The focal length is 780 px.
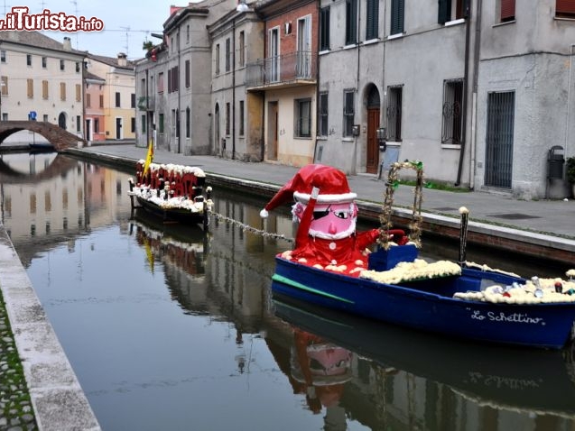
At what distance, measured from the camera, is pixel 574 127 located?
18.4 meters

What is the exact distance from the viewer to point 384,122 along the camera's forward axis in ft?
80.4

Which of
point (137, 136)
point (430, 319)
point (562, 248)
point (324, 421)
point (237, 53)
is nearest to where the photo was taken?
point (324, 421)

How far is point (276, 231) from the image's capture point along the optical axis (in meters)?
17.3

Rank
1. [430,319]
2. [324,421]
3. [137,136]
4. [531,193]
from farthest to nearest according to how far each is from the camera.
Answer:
[137,136]
[531,193]
[430,319]
[324,421]

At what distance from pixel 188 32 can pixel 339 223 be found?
121ft

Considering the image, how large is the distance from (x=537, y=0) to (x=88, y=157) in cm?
3525

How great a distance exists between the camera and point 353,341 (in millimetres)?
8784

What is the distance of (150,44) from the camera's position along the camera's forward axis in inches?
2443

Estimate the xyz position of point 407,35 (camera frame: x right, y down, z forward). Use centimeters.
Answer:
(356, -534, 2321)

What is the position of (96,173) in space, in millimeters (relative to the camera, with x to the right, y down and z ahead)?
(-8755, -1920, 35910)

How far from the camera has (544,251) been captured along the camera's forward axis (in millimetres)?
12423

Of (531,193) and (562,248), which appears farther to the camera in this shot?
(531,193)

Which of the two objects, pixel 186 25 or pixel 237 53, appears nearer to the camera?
pixel 237 53

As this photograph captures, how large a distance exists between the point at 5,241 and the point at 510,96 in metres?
12.3

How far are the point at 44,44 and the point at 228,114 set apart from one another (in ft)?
126

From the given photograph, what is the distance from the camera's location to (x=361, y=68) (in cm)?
2600

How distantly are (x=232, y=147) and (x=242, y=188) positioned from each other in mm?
14297

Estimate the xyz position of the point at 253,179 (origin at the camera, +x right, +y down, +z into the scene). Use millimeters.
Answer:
(-1107, -1150, 25290)

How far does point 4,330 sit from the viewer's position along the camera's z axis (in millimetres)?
7305

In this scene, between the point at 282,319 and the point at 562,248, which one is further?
the point at 562,248

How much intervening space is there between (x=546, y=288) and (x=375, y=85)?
18.2m

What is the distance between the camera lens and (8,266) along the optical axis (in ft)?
33.4
